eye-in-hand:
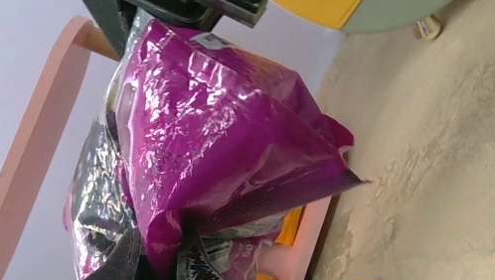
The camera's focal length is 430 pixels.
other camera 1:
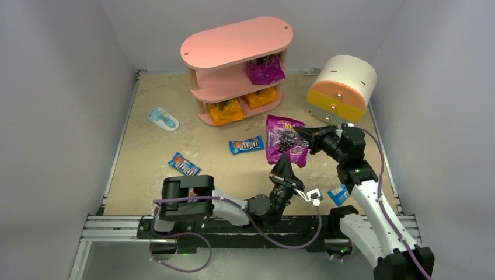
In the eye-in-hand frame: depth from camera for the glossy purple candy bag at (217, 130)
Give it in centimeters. Approximately 11.4 cm.
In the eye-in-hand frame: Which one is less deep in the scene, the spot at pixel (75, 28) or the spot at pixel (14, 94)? The spot at pixel (75, 28).
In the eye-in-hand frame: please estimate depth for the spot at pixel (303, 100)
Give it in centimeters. Approximately 13.9 cm.
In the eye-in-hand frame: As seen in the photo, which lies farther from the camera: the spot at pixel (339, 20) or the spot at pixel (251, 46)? The spot at pixel (251, 46).
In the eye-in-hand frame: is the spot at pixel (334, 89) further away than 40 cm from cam Yes.
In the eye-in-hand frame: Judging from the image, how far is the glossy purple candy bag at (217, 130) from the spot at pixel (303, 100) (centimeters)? Approximately 3.6 cm.
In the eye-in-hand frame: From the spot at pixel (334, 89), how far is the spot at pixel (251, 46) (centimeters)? Approximately 16.2 cm.
